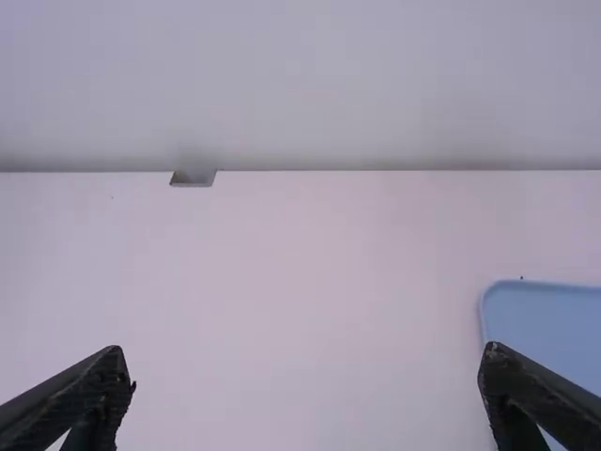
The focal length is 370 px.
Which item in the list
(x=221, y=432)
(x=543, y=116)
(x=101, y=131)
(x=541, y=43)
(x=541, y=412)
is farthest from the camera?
(x=101, y=131)

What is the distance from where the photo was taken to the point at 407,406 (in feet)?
1.064

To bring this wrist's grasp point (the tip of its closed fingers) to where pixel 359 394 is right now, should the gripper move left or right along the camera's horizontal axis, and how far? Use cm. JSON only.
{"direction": "right", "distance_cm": 5.2}

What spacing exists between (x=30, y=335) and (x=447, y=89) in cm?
54.8

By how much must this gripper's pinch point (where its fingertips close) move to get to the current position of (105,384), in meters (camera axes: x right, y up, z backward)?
(-0.047, -0.002, 0.009)

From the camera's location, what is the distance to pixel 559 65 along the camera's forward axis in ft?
1.283

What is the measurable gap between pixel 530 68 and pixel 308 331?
370mm

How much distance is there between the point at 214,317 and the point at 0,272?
0.297 metres

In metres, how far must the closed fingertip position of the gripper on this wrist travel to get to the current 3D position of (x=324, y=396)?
0.269

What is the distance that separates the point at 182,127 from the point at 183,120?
12mm

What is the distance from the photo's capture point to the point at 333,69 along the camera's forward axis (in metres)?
0.422

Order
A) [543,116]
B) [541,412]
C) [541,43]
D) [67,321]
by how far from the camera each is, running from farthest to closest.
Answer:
[543,116]
[67,321]
[541,43]
[541,412]

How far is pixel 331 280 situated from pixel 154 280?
0.206 meters

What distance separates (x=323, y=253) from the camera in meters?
0.431

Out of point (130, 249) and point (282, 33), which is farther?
point (130, 249)

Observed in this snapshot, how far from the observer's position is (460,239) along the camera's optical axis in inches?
16.71

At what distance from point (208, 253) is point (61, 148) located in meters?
0.318

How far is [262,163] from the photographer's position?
1.789 ft

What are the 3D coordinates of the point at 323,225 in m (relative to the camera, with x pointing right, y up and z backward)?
(0.027, 0.005, -0.455)

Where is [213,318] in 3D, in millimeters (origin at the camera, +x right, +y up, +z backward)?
(-94, -95, -394)

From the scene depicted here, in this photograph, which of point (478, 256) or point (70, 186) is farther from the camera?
point (70, 186)

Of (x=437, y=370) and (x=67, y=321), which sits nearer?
(x=437, y=370)

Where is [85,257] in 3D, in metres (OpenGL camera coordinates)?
(-0.272, -0.035, -0.461)

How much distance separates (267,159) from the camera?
54.0cm

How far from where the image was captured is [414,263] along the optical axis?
16.19 inches

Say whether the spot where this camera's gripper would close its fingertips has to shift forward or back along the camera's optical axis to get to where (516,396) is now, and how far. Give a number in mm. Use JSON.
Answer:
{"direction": "back", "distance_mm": 18}

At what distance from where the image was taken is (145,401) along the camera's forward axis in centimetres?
34.8
